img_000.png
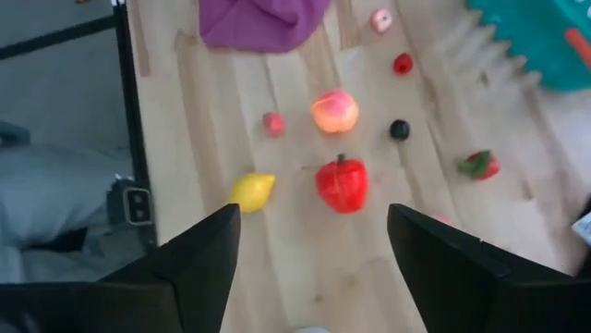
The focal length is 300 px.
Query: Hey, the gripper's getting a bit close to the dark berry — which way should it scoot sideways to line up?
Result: right
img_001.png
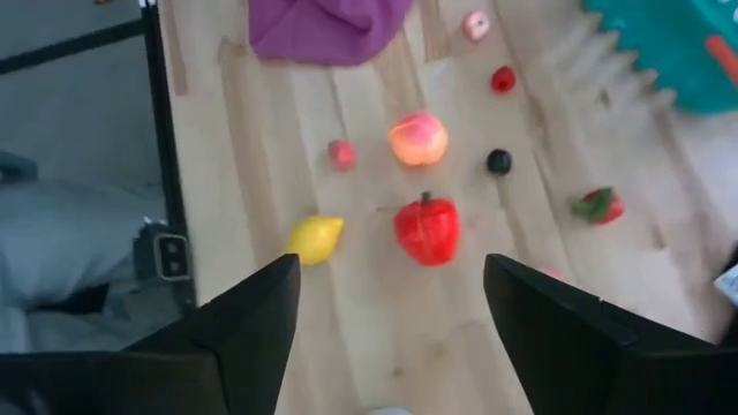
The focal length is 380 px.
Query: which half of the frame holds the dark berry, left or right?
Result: right
